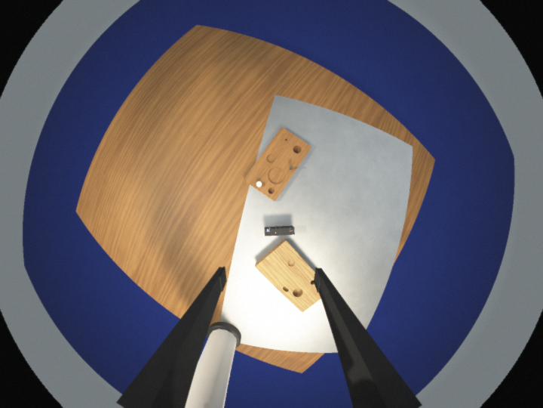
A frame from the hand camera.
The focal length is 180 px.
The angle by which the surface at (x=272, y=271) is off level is 0 degrees.
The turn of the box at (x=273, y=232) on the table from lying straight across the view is 3 degrees.
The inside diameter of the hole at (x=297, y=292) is 0.9 inches.
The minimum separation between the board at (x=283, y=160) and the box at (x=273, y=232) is 2.1 inches.
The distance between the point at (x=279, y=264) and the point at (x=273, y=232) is 2.8 inches.
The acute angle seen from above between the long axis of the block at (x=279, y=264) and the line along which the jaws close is 48 degrees.
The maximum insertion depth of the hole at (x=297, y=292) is 0.5 inches.
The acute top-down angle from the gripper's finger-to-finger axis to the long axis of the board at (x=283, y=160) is 56 degrees.
